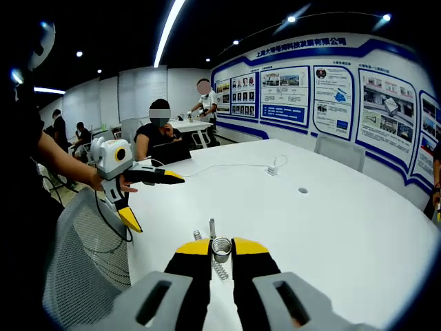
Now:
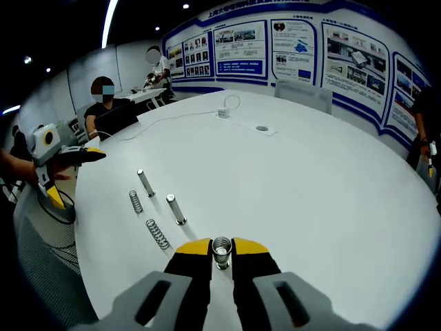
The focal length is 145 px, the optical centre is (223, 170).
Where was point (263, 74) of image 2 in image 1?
[304, 123]
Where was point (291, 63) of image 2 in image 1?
[330, 113]
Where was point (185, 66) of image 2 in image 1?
[231, 103]
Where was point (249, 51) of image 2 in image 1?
[293, 97]
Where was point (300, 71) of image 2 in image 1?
[338, 121]
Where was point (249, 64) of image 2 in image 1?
[292, 111]
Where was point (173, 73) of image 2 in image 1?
[219, 108]
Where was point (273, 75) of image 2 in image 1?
[314, 124]
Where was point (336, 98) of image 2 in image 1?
[369, 149]
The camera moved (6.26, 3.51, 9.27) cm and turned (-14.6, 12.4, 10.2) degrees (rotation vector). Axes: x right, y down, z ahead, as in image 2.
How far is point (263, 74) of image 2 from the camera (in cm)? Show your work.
Match in image 1: (304, 123)
Lens distortion: too large to triangulate
Estimated depth ~ 184.3 cm
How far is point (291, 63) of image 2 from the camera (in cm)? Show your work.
Match in image 1: (330, 113)
Lens distortion: too large to triangulate
Estimated depth ~ 143.1 cm
